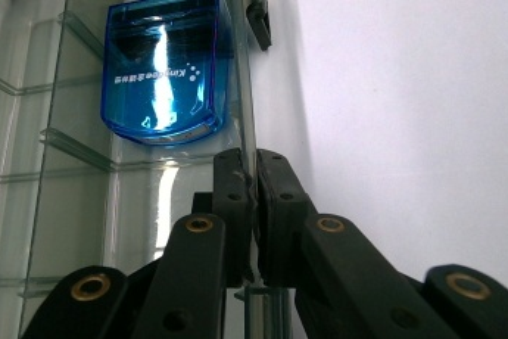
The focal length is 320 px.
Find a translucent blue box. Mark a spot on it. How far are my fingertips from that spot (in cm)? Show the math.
Where the fingertips would meet: at (255, 182), depth ≈ 11.2 cm
Translucent blue box: at (168, 55), depth ≈ 12.4 cm
Ahead = object depth - fingertip depth = 12.4 - 11.2 = 1.2 cm
Right of the fingertips ≈ -3.2 cm
Down from the fingertips ≈ -4.9 cm
Distance = sqrt(ahead^2 + right^2 + down^2) = sqrt(1.2^2 + (-3.2)^2 + (-4.9)^2) = 6.0 cm
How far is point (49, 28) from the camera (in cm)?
17.7
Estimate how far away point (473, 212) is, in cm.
10.4
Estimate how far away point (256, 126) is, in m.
0.13
